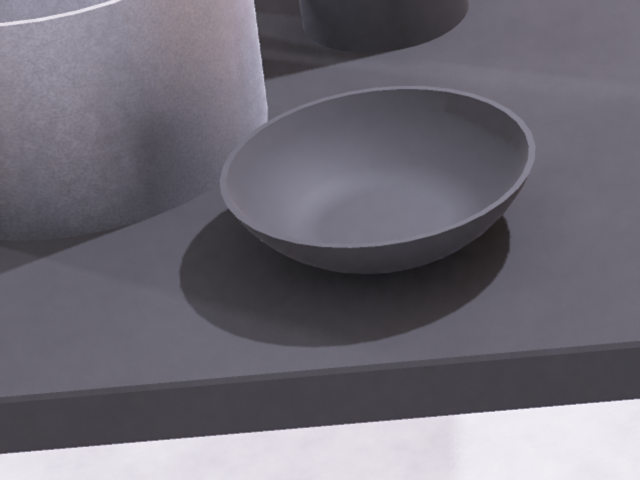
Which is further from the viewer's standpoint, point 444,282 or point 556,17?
point 556,17

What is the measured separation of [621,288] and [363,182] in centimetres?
15.5

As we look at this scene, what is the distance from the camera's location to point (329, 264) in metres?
1.272

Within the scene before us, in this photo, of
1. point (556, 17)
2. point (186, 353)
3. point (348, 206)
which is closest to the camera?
point (186, 353)

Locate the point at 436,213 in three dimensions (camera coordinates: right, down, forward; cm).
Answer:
(5.3, -1.2, 133.3)

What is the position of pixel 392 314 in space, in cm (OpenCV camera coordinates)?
(3.2, 3.3, 127.2)

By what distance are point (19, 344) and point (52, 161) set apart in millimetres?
99

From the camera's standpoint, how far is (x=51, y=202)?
1355mm

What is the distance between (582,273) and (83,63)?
246 millimetres

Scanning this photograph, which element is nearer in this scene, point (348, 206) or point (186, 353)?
point (186, 353)

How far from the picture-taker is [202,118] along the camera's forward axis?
1.367 m

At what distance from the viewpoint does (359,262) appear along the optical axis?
4.150ft

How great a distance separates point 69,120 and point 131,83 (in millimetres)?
33

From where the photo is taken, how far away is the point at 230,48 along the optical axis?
1374mm

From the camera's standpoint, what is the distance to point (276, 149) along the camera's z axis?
1357 mm

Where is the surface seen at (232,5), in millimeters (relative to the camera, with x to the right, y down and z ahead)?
(-41, -111, 1370)

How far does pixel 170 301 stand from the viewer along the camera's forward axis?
1.305 m

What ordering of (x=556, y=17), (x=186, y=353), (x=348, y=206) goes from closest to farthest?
(x=186, y=353)
(x=348, y=206)
(x=556, y=17)

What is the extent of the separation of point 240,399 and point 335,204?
0.139m

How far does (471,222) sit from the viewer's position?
126.1cm

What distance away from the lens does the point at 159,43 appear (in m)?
1.332

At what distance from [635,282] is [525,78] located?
0.201m
